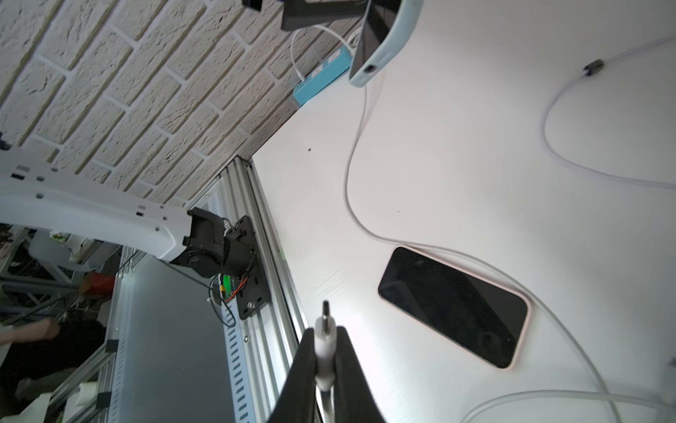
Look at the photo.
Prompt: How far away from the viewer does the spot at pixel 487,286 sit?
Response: 0.260 m

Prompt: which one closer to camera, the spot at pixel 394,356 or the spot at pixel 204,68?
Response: The spot at pixel 394,356

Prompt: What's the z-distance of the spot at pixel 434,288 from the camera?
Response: 0.289 m

